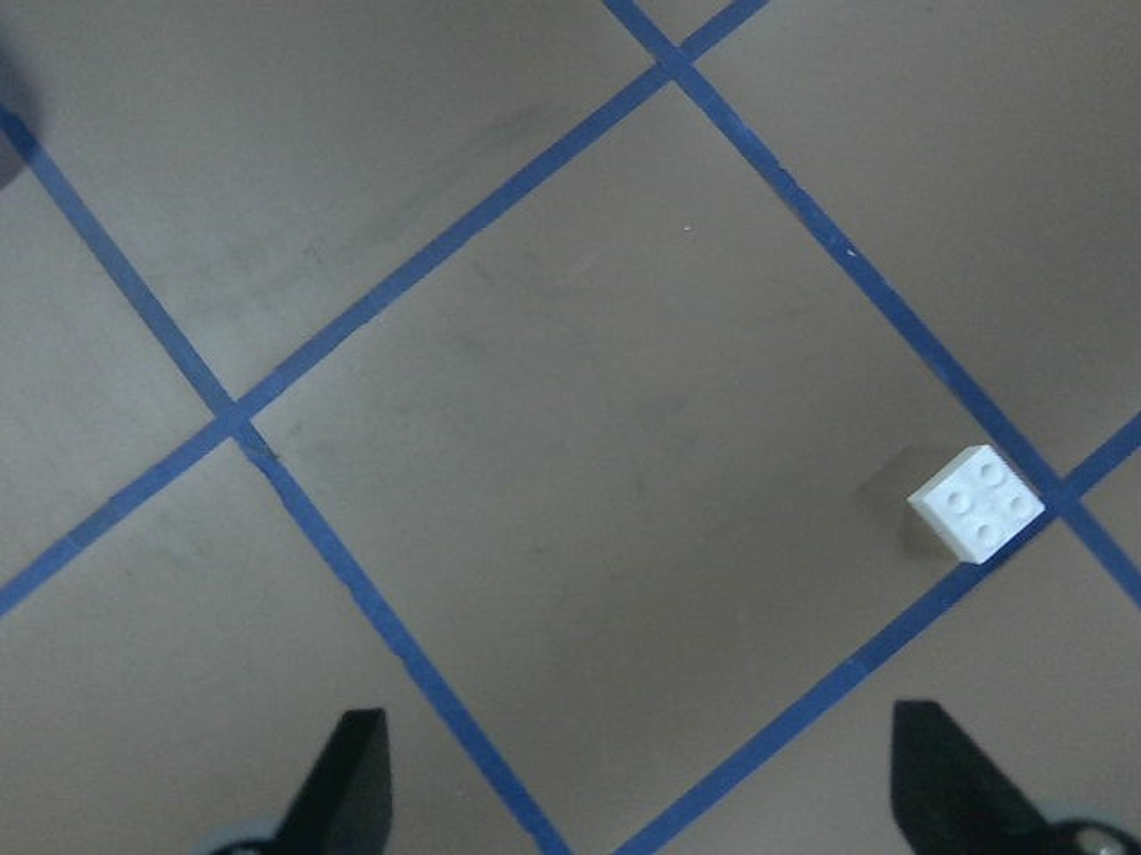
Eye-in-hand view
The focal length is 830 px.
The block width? 0.035 meters.
